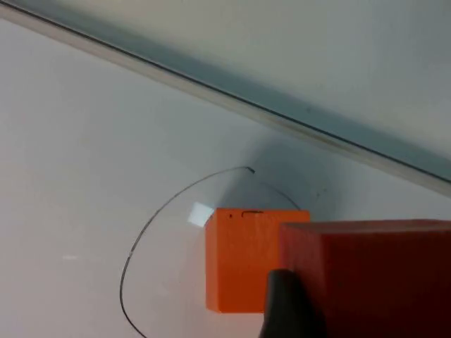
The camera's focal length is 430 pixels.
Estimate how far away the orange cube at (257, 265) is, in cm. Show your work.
Actual size ≈ 4.7 cm
Opposite edges: (257, 210), (257, 313)
Size in the image = 313 − 210 = 103 px
Depth = focal length × actual size / size in the image = 430 × 4.7 / 103 = 19.6 cm
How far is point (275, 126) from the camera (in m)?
0.289
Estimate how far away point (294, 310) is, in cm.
8.9
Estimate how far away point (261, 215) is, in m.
0.209
